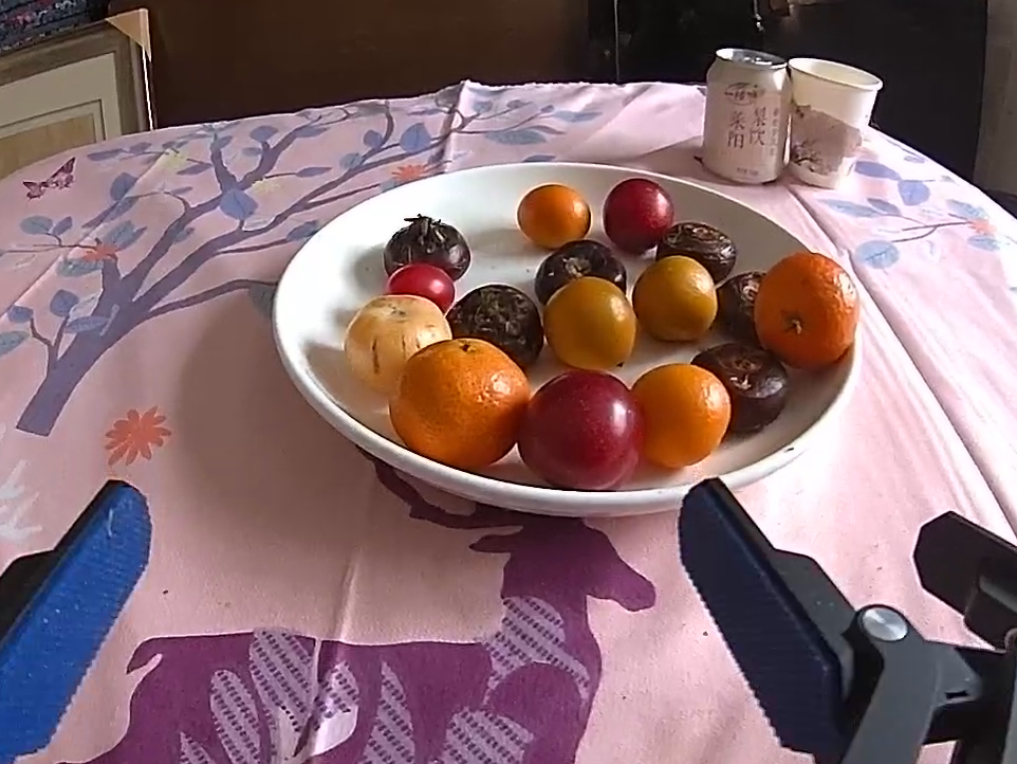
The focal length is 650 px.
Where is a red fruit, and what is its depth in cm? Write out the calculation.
Pixel: (583, 430)
Edge pixels: (522, 425), (643, 435)
Span in pixels = sqrt((643 - 522)^2 + (435 - 425)^2) = 121 px
Physical span ≈ 3.7 cm
Distance = focal length * physical span / span in pixels = 650 * 3.7 / 121 = 19.9 cm
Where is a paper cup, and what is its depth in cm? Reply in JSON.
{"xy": [835, 95], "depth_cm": 36.0}
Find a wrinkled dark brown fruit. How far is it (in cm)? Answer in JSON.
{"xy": [753, 377], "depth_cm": 21.4}
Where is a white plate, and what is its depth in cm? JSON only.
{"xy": [336, 272], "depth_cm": 31.7}
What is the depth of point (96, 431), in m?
0.261
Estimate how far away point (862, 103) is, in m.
0.356
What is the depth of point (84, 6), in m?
1.109
